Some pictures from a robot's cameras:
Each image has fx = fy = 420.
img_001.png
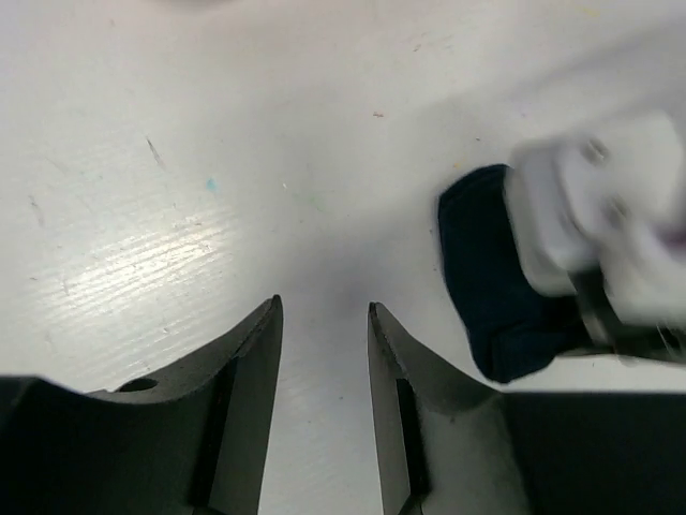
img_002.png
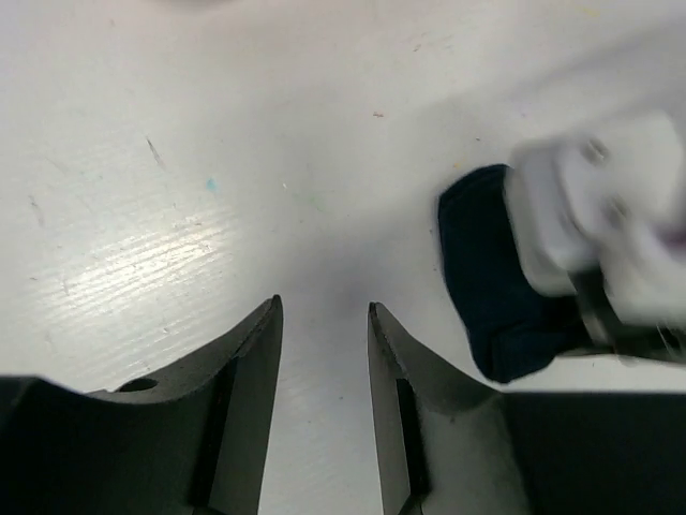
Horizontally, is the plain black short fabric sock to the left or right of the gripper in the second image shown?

right

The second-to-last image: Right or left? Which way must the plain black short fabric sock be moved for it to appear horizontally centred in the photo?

left

